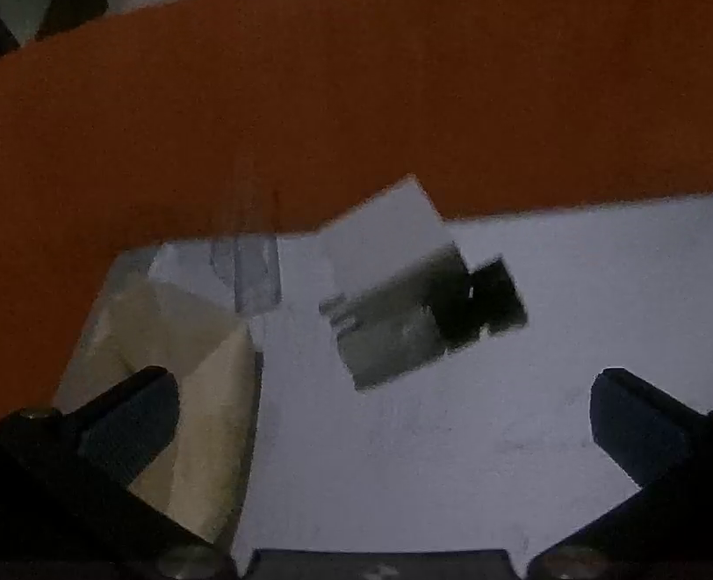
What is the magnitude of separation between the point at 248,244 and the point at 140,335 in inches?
4.31

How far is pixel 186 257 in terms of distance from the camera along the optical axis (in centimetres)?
40.6

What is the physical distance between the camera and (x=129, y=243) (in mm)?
432

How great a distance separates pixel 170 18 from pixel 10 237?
261 mm

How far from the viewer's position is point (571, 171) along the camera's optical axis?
0.349 m

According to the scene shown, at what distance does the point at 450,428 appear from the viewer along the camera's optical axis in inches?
11.22

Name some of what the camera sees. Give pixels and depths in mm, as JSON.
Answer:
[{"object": "tan paper", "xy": [197, 383], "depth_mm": 307}]

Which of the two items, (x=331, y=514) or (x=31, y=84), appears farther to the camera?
(x=31, y=84)

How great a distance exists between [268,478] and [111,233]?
9.01 inches

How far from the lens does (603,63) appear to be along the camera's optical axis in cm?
38.4

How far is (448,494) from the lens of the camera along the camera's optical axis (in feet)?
0.881

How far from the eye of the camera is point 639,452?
0.101 m

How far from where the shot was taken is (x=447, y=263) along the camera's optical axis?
0.298 meters

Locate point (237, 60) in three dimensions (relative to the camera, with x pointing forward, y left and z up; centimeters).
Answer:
(50.5, 9.8, 18.4)

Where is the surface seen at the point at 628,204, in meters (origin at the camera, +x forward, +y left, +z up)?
(0.318, -0.140, 0.043)

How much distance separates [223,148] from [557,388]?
0.291 m

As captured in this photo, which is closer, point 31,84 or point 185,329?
point 185,329

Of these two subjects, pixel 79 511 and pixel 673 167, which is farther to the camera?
pixel 673 167
